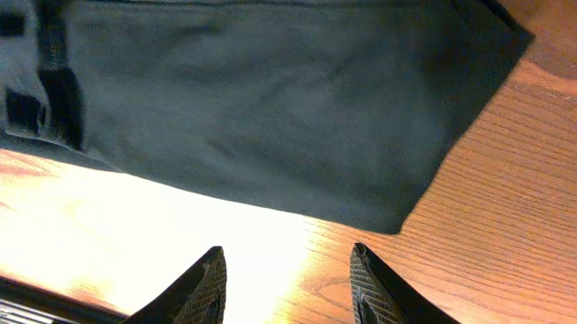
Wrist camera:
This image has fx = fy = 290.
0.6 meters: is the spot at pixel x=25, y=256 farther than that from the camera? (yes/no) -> no
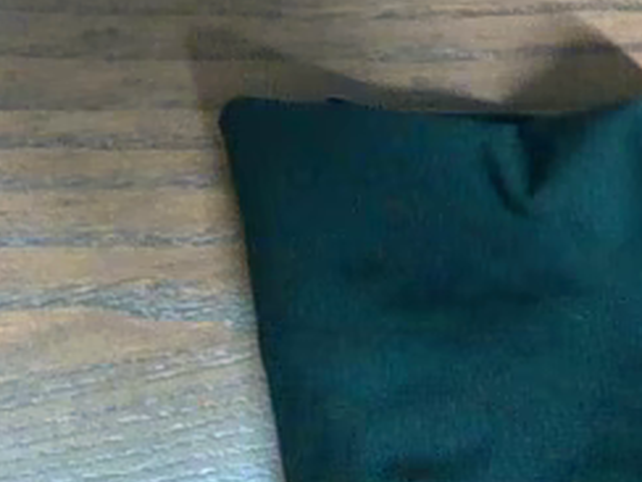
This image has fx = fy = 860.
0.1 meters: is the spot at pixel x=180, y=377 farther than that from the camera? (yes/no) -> yes
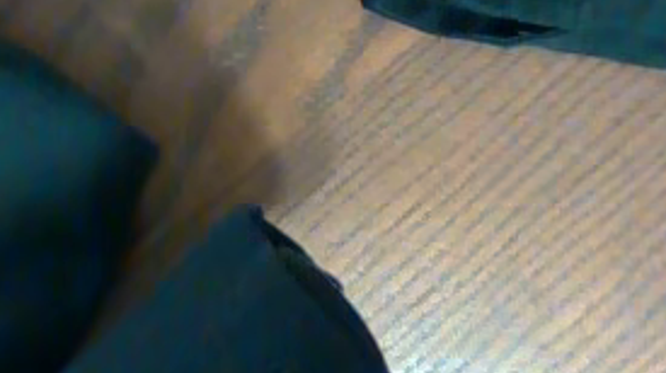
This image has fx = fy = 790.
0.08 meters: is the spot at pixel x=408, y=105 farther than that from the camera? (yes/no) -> yes
